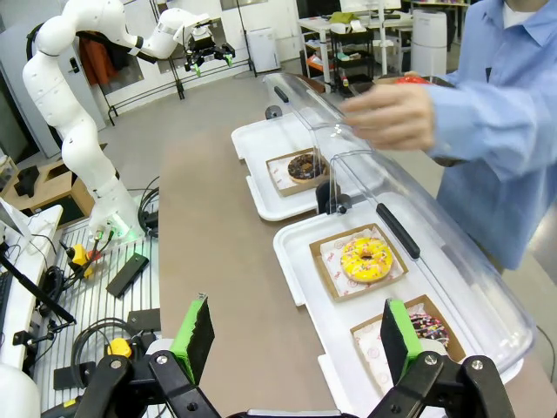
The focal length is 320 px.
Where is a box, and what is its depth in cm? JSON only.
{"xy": [359, 289], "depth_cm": 53.5}
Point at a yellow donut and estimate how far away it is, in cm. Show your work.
Location: (366, 261)
Edge pixels: (341, 260), (392, 260)
Size in the image = 392 - 341 = 51 px
Real size: about 9.3 cm
Depth = focal length * real size / size in the image = 320 * 9.3 / 51 = 58.4 cm
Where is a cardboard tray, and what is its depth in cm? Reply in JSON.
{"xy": [292, 189], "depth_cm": 72.5}
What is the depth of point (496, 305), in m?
0.300
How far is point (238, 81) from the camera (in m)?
3.751
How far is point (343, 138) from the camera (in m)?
0.583
